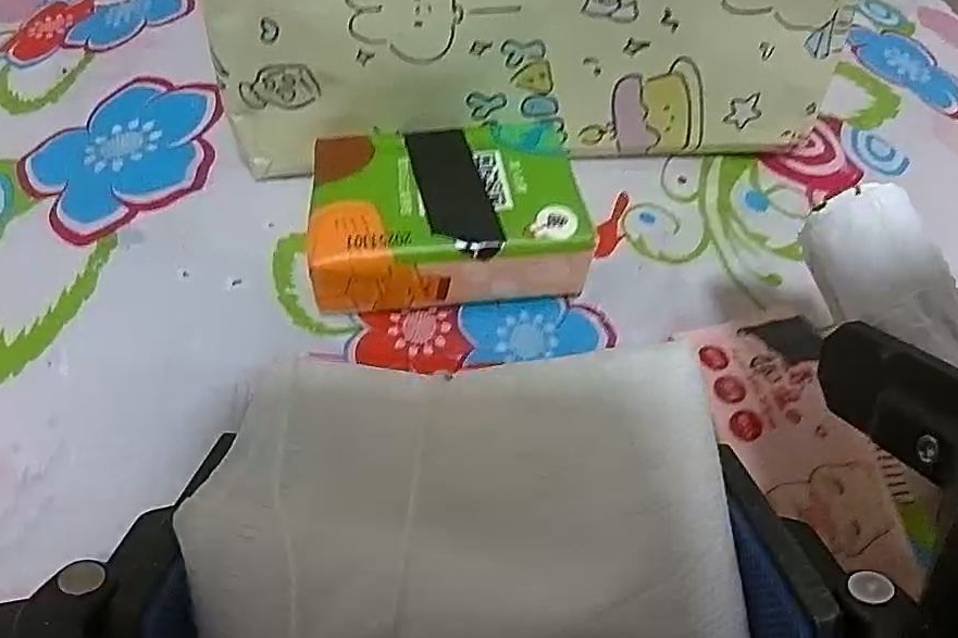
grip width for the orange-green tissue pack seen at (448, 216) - 7.1 cm
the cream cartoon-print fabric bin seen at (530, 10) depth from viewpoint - 16.9 cm
